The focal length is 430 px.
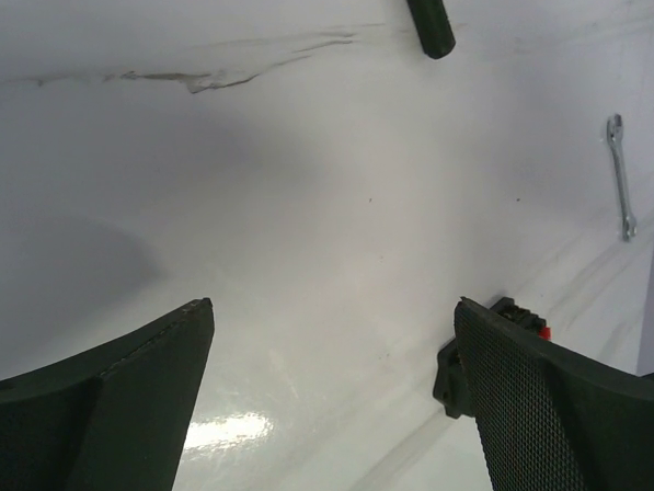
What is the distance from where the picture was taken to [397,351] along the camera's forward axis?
0.838 feet

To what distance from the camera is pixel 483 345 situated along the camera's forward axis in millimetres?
119

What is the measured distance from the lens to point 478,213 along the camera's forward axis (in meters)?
0.302

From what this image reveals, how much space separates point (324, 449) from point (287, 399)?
4.2 cm

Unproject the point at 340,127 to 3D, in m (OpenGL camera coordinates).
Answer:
(0.007, 0.058, -0.214)

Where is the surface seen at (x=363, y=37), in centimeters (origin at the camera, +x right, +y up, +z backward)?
(1.8, 10.5, -21.8)

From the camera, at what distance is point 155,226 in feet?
0.524

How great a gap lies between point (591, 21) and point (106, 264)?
1.541 ft

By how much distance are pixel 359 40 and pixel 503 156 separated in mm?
157

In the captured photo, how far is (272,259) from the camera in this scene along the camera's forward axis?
7.62 inches

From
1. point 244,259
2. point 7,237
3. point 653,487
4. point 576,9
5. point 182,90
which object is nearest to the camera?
point 653,487

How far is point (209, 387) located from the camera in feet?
0.585

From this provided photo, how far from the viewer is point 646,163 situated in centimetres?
56.9

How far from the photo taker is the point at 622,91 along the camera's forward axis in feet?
1.584

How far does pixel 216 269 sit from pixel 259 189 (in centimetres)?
3.9

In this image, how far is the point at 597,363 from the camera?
0.085m

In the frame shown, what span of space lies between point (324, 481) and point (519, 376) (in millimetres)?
168

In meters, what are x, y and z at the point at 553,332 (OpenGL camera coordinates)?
(0.220, -0.085, -0.409)

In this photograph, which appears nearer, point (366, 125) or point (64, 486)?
point (64, 486)

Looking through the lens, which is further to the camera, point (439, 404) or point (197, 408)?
point (439, 404)

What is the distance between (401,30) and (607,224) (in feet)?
1.272

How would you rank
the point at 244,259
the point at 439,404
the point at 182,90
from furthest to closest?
1. the point at 439,404
2. the point at 244,259
3. the point at 182,90

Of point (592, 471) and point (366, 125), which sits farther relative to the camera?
point (366, 125)
